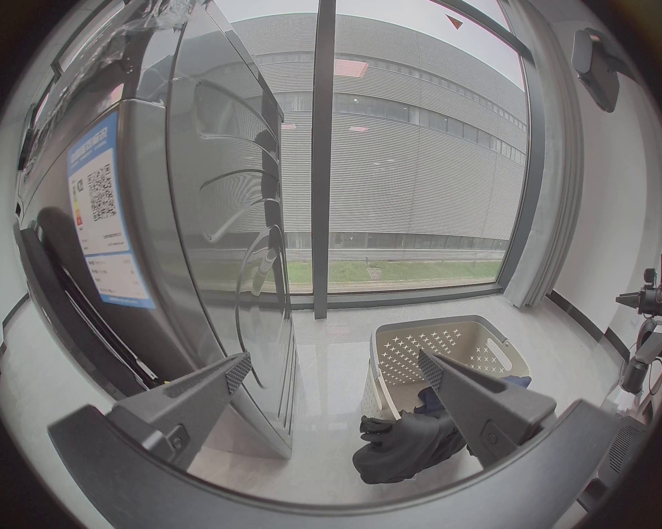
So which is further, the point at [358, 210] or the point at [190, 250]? Of the point at [358, 210] and the point at [190, 250], the camera is farther from the point at [358, 210].
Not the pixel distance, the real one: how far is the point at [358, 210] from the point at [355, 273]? Measured point to point, the point at [358, 210] and the point at [355, 273] are 34.8 centimetres apart.
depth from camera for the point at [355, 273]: The point at [355, 273] has a depth from the camera of 100.8 centimetres.
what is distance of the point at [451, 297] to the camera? The camera's distance to the point at [451, 297] comes out to 106.7 centimetres.
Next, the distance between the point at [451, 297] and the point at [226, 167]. Straight-line distance, the point at [451, 297] to the point at [226, 167]: 134.0 centimetres.
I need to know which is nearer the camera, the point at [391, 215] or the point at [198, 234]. Looking at the point at [391, 215] and the point at [198, 234], what sits nearer the lens is the point at [198, 234].
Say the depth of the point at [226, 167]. The point at [226, 167] appears at a camera distance of 14.1 centimetres.
